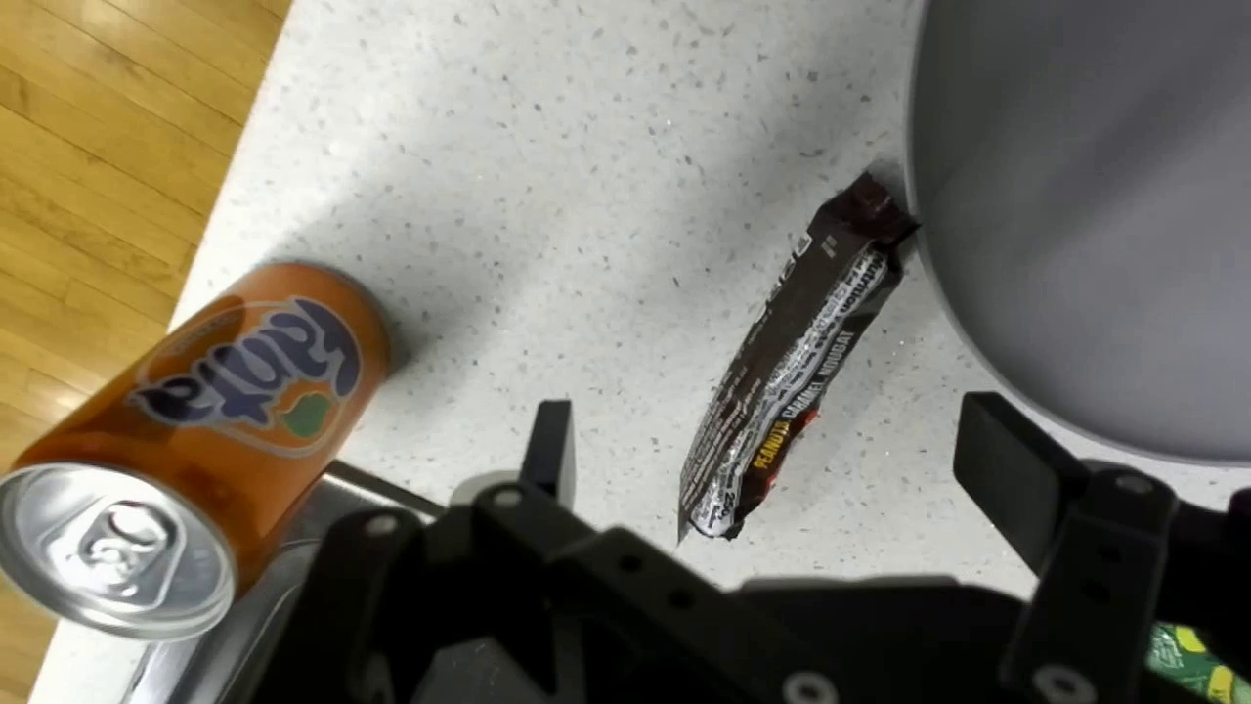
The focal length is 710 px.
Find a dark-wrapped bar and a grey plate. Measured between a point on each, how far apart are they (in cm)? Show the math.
Dark-wrapped bar: pixel (796, 362), depth ≈ 21.4 cm
Grey plate: pixel (1095, 244), depth ≈ 21.7 cm
Gap in the image plane ≈ 9.9 cm
Depth gap = 21.7 - 21.4 = 0.3 cm
Straight-line distance = √(gap in the image plane² + depth gap²) = √(9.9² + 0.3²) = 9.9 cm
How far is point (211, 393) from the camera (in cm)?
17.0
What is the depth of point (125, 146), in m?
1.101
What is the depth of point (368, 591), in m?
0.092
